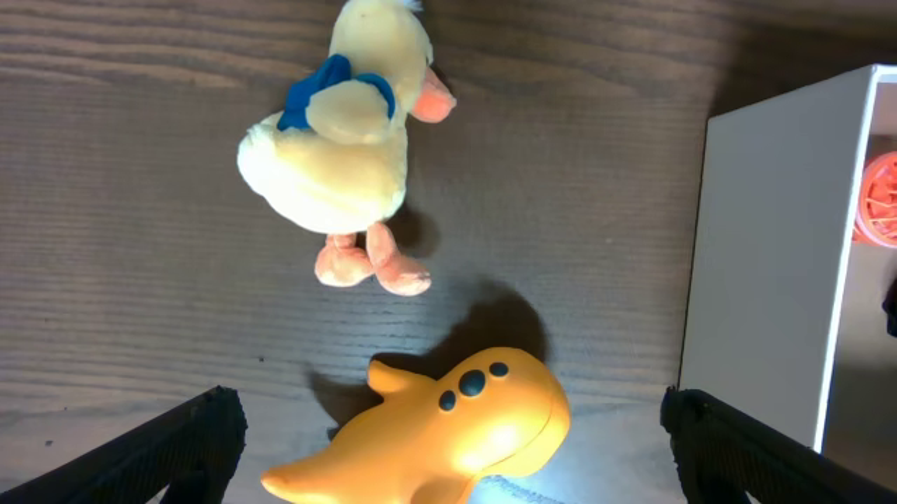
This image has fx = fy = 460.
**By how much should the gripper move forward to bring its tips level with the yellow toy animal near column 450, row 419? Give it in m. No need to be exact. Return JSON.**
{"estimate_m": 0.09}

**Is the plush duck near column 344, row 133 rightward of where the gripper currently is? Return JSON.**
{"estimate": false}

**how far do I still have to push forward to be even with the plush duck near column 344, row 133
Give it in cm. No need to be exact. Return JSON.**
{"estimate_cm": 11}

